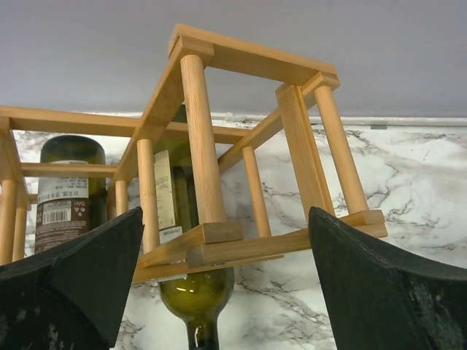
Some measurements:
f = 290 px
Prompt: tool tip to the wine rack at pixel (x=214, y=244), distance please
Tell me briefly.
Response: Around 2.4 centimeters to the wine rack.

Prompt: What forward advance puts the fingertips level with the bottle at pixel (x=71, y=208)? Tell me briefly.
Response: Approx. 9.8 centimeters.

Prompt: Tell me whether the bottle at pixel (x=71, y=208) is left or right of the end effector. Tell me briefly.
Response: From what I can see, left.

